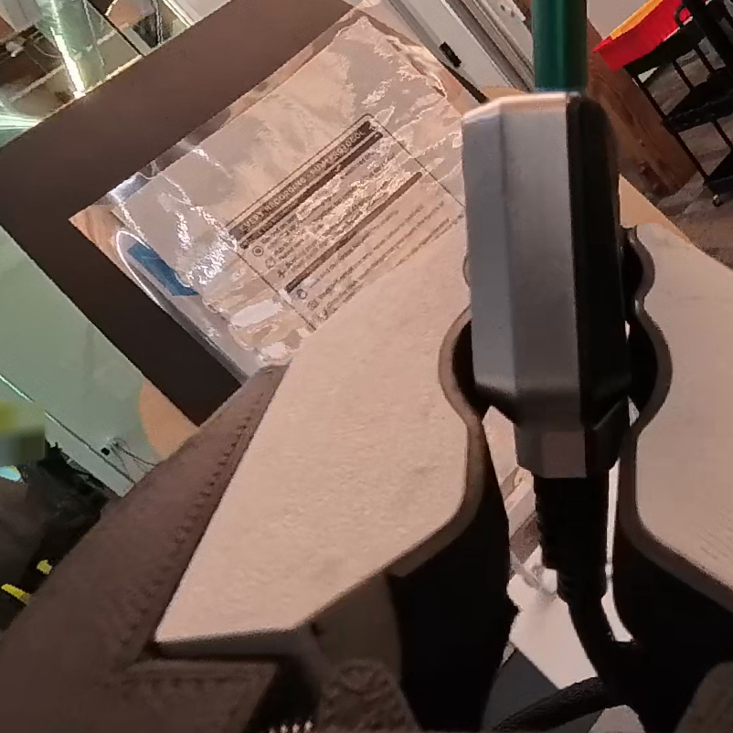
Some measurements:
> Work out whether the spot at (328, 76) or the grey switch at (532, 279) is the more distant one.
the spot at (328, 76)
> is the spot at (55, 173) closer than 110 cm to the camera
yes
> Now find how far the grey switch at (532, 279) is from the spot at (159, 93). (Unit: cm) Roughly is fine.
about 54 cm
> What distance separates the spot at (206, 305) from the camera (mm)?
about 487 mm
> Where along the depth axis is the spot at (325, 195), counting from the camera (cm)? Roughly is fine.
about 49 cm
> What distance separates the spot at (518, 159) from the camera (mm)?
about 81 mm
